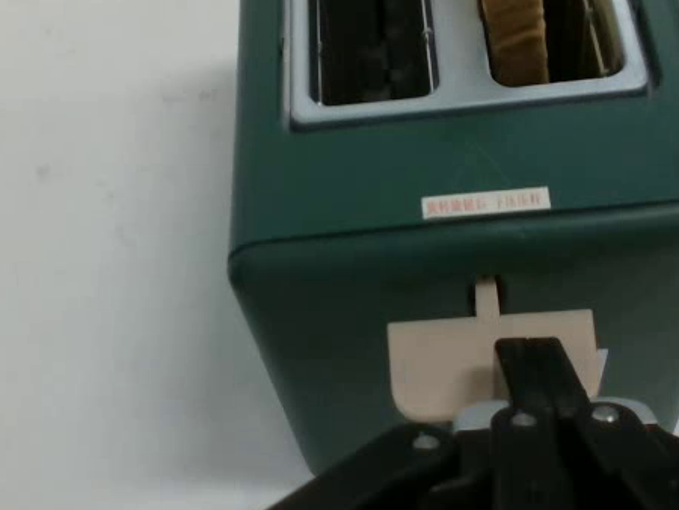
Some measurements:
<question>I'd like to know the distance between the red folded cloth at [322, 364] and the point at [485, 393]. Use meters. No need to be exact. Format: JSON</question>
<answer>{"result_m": null}</answer>
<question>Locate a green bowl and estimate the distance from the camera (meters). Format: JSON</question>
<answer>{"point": null, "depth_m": null}</answer>
<question>Along the viewing direction, how far away is the point at [637, 61] (meters)? No need to be exact. Format: JSON</question>
<answer>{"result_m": 0.24}</answer>
